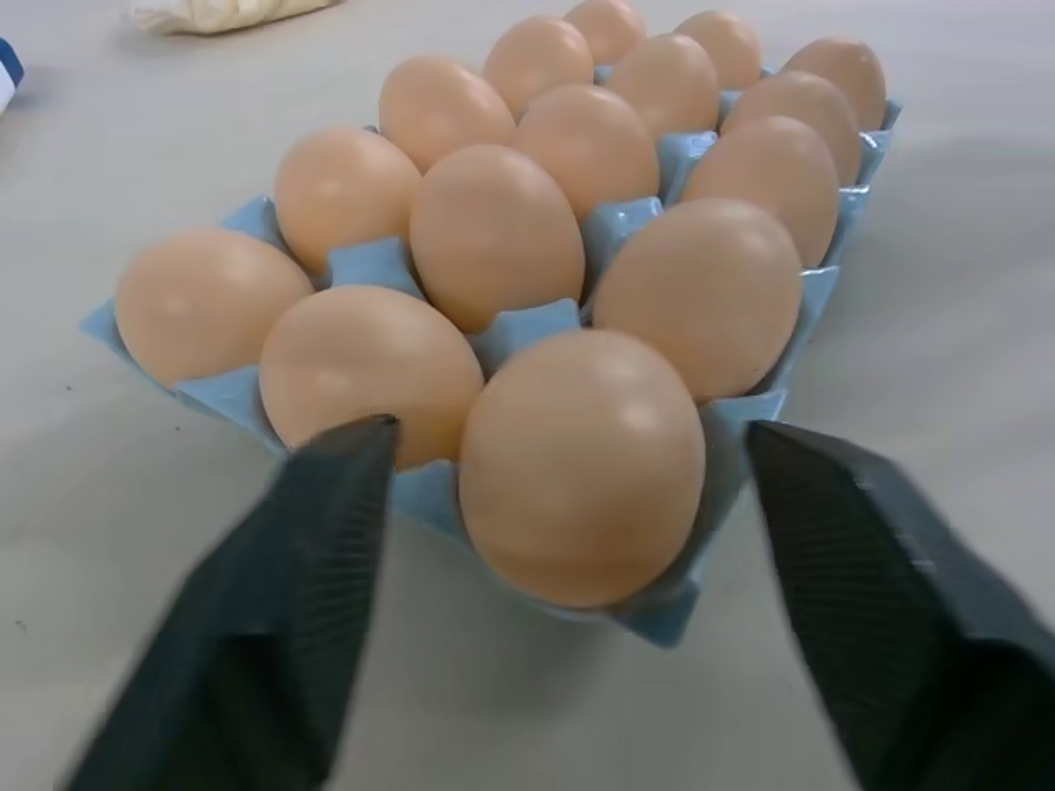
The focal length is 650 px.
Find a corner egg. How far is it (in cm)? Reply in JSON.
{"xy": [581, 467], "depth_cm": 9.2}
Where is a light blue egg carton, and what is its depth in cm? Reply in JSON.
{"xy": [375, 266], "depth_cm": 15.7}
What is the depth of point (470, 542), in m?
0.107
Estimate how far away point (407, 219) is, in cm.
17.0
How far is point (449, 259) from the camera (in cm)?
15.0
